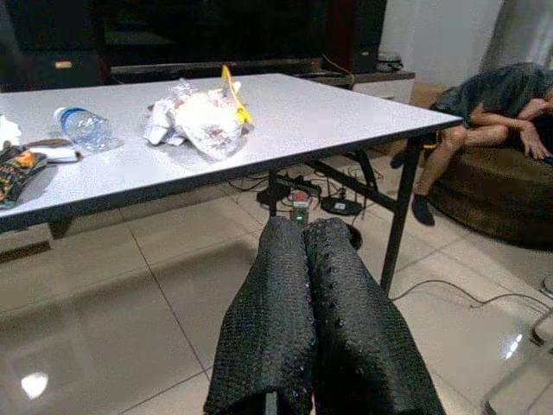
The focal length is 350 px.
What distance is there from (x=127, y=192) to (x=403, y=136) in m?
0.503

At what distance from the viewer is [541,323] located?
1055 millimetres

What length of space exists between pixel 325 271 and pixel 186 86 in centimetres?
54.0

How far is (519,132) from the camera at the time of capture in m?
1.451

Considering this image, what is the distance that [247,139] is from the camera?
0.569 m

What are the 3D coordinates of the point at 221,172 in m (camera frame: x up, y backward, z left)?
(0.039, -0.466, 0.074)

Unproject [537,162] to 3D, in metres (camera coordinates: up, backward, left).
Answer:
(0.156, -1.406, -1.052)

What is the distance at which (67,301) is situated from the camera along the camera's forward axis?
1.154 m

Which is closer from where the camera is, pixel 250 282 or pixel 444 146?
pixel 250 282

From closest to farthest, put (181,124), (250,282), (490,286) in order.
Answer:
(250,282) → (181,124) → (490,286)

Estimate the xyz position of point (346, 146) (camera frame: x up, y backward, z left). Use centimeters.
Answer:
(9.1, -57.8, -11.5)

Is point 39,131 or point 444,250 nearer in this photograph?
point 39,131

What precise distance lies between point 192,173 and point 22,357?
36.42 inches

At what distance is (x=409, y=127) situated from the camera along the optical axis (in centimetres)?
68.1

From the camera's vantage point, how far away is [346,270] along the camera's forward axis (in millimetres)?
71

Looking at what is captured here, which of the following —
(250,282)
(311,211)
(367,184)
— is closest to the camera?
(250,282)

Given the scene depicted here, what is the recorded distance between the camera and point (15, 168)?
37.2 cm

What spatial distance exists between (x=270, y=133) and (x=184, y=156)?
6.71 inches

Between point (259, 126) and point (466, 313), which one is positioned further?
point (466, 313)

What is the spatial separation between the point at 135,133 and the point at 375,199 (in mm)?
598

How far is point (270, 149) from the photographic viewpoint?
21.09 inches

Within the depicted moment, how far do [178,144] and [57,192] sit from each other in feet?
0.622

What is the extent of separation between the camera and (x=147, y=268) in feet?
4.296
